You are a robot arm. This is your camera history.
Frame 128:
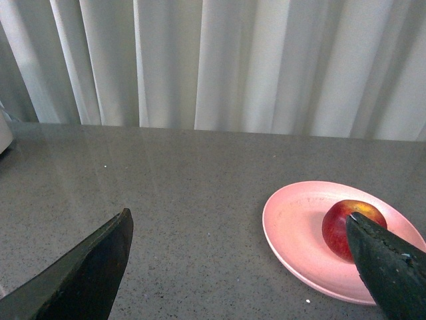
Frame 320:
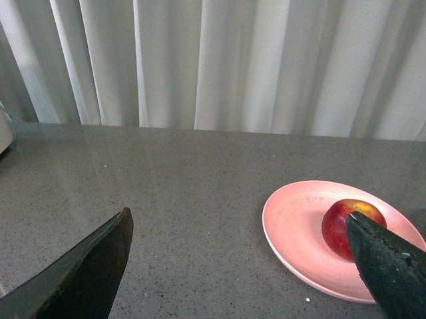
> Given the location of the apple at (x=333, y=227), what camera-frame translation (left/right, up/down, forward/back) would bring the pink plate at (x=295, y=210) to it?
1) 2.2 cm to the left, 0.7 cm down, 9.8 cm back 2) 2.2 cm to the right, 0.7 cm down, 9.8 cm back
2
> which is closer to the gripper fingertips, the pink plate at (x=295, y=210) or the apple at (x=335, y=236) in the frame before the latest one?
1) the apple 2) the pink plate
1
